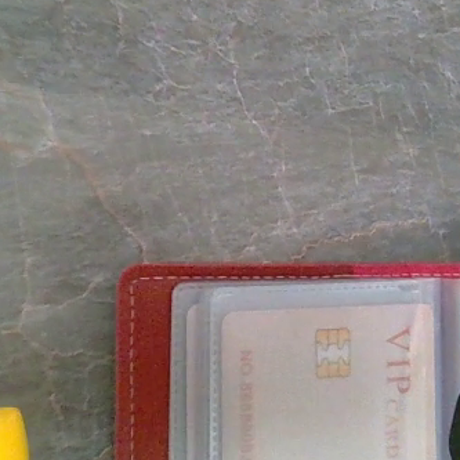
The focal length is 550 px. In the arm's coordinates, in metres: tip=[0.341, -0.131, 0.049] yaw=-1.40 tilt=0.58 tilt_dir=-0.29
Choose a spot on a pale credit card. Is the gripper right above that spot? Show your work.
Pale credit card: pixel (328, 409)
Where the gripper would land: (196, 374)
Offset right in the picture ~ 0.029 m
Offset up in the picture ~ -0.008 m
Picture right, in the arm's axes = (cos(yaw), sin(yaw)) = (cos(-1.40), sin(-1.40)) = (0.170, -0.985)
Picture up, in the arm's axes = (-sin(yaw), cos(yaw)) = (0.985, 0.170)
Move = offset right * picture right + offset up * picture up = 0.029 * (0.170, -0.985) + (-0.008) * (0.985, 0.170) = (-0.003, -0.030) m
New position = tip + move = (0.341, -0.131) + (-0.003, -0.030) = (0.338, -0.161) m
Length of the move = sqrt((-0.003)**2 + (-0.030)**2) = 0.030 m
Lined up (within 0.02 m)? 0.030 >= 0.02, so no
